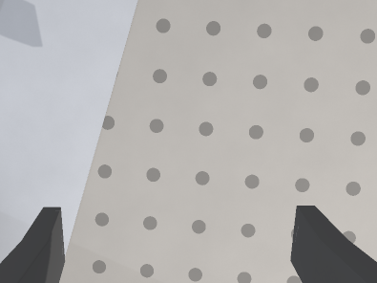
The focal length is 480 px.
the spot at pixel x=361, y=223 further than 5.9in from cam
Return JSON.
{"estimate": true}
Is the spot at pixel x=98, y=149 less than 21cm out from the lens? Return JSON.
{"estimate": false}
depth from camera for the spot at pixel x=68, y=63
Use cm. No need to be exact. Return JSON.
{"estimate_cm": 34}
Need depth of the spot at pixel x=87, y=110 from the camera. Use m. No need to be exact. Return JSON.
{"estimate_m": 0.34}
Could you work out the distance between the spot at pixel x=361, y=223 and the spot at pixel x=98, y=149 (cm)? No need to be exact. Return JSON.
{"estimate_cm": 19}
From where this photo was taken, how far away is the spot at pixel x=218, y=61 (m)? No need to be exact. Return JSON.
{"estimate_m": 0.35}
